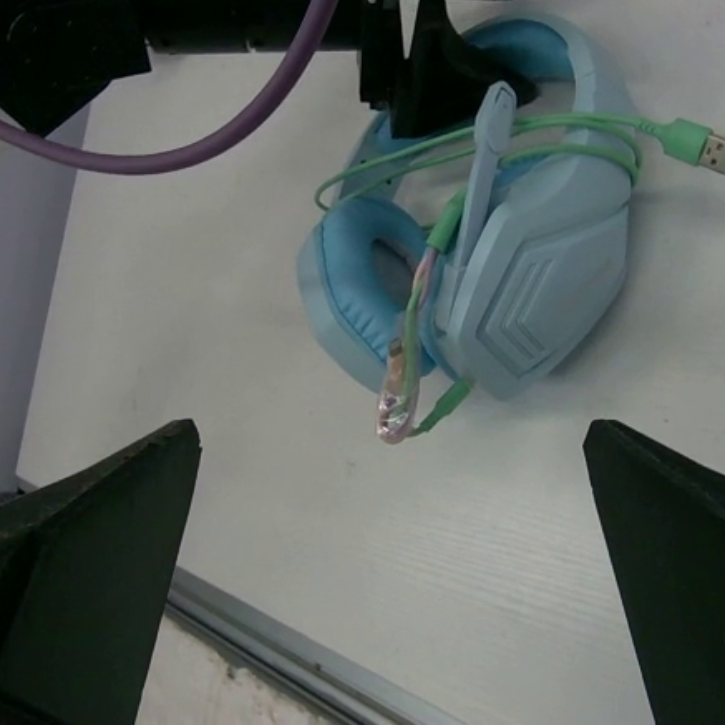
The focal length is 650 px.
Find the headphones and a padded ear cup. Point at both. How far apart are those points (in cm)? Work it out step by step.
Headphones: pixel (520, 272), depth ≈ 27.0 cm
Padded ear cup: pixel (362, 223), depth ≈ 34.0 cm
Gap across the image ≈ 7.6 cm
Depth gap = 34.0 - 27.0 = 7.0 cm
Total distance = √(gap across the image² + depth gap²) = √(7.6² + 7.0²) = 10.3 cm
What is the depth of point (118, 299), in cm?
68.1
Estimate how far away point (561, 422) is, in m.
0.334
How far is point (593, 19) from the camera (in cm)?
36.4
